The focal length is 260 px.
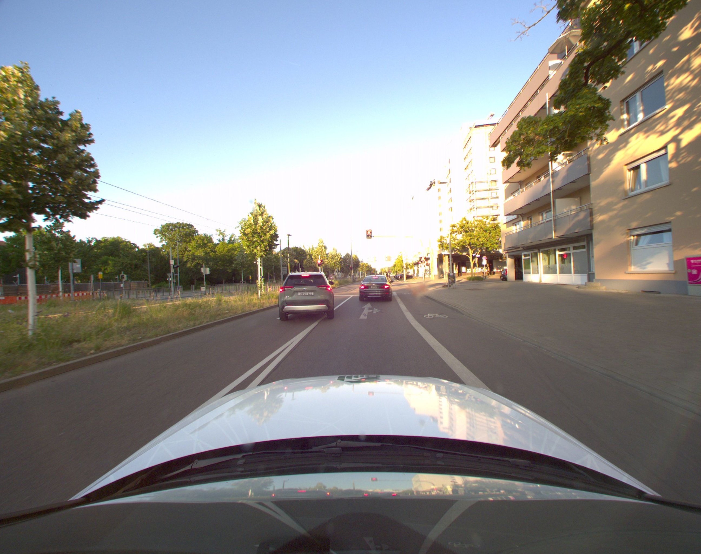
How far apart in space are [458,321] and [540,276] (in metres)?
17.5

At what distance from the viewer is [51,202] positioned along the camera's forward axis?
5.76 meters

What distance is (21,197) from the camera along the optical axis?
17.0 ft

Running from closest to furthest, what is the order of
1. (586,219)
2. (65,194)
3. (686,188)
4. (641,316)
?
(65,194) < (641,316) < (686,188) < (586,219)

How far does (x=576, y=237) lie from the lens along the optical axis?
1626 centimetres

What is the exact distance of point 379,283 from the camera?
46.8 ft

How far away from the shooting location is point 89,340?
19.4ft

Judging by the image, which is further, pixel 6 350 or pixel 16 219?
pixel 16 219

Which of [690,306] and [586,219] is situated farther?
[586,219]

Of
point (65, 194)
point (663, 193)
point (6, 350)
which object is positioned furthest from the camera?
point (663, 193)

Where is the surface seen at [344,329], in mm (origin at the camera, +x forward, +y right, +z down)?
(7180, -302, 1462)

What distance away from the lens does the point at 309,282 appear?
30.5 ft

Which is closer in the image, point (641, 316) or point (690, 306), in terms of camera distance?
point (641, 316)

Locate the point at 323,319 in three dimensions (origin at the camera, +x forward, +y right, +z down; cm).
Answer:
(866, -105, 145)

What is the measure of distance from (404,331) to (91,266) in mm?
74927

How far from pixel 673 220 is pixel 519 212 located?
43.3ft

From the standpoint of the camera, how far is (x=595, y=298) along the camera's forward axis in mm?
9786

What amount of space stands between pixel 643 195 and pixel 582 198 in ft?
18.6

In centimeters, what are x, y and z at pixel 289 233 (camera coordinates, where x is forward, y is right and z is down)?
(1971, -496, -310)

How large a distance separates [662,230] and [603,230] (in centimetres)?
240

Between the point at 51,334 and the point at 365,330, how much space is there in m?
7.43

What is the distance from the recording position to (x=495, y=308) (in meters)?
9.48

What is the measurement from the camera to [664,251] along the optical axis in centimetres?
1003
